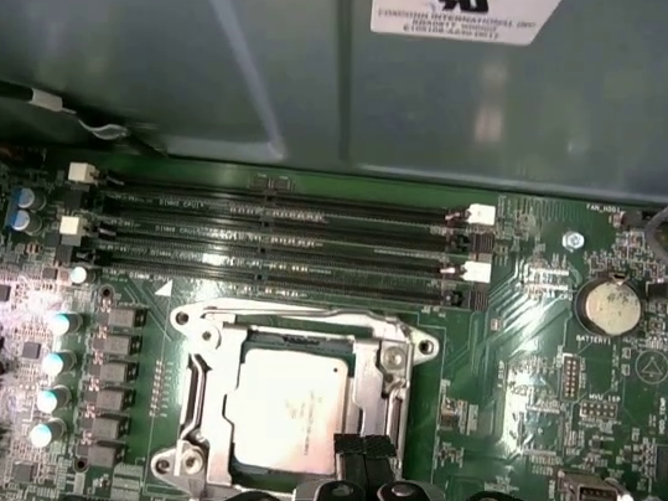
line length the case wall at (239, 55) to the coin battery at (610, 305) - 15.5 cm
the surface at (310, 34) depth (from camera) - 9.6 cm
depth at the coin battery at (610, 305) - 18.1 cm
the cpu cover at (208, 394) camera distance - 18.0 cm
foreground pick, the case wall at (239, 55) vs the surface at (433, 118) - The case wall at (239, 55)
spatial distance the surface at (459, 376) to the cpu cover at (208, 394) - 9.3 cm
